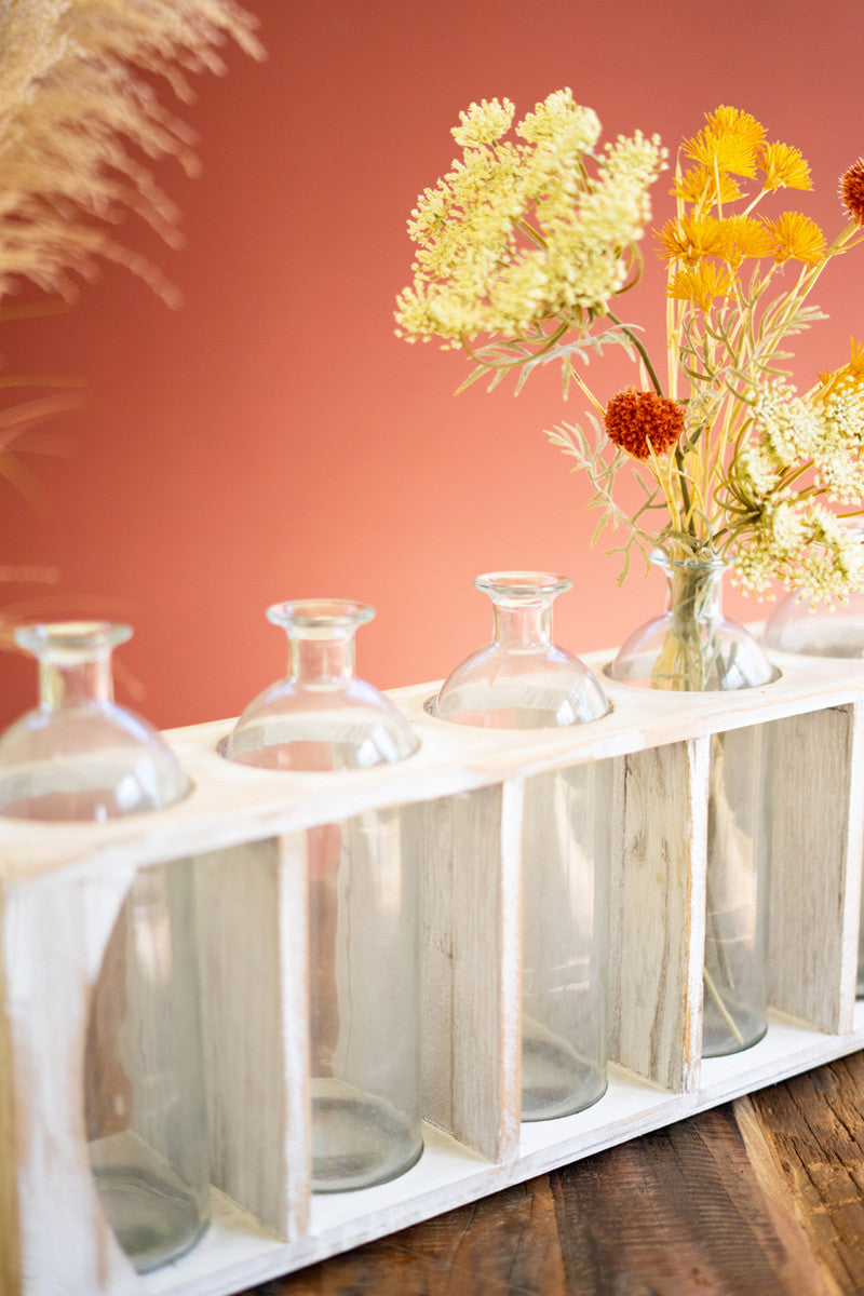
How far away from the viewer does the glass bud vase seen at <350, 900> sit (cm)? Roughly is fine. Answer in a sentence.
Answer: The glass bud vase seen at <350, 900> appears at a camera distance of 69 centimetres.
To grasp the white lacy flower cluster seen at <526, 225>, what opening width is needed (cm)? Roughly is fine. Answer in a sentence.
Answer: Side to side, the width of the white lacy flower cluster seen at <526, 225> is about 8 centimetres.
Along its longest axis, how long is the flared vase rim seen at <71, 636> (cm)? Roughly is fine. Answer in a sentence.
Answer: The longest measurement of the flared vase rim seen at <71, 636> is around 4 centimetres.
